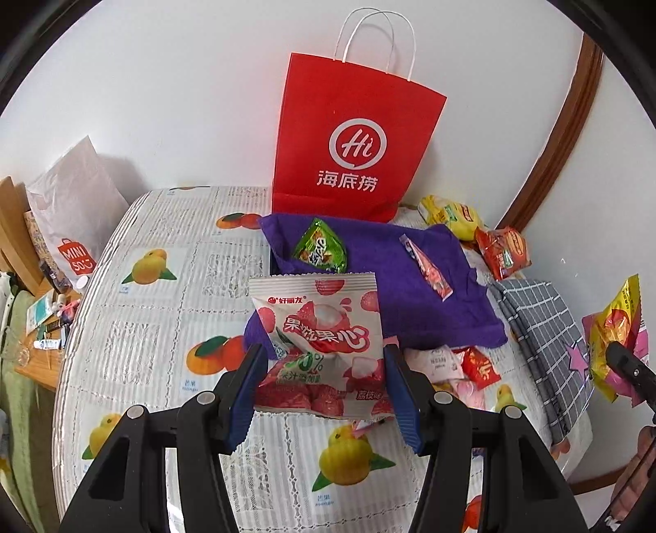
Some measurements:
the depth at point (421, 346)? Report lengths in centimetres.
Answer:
28 cm.
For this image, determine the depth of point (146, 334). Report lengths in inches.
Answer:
9 in.
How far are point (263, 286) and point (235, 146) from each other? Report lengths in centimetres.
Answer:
40 cm.
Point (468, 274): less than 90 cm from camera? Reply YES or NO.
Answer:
YES.
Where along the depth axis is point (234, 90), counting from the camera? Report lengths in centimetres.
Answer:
31 cm.
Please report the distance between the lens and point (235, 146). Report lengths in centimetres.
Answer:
40 cm.
